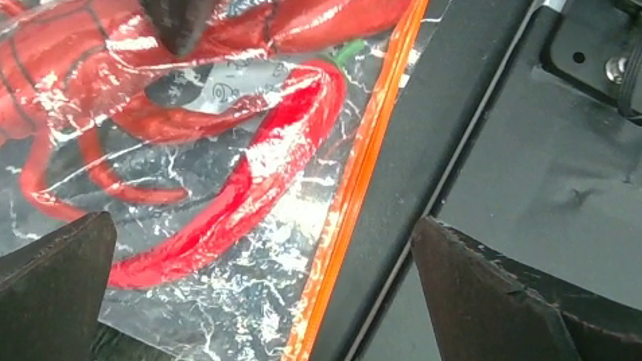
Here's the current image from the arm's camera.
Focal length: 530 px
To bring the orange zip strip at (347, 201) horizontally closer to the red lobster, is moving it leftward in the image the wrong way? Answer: No
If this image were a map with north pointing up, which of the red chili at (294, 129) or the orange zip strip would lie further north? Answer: The red chili
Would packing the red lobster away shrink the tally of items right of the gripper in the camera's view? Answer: No
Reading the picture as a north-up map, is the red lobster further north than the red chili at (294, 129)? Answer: Yes
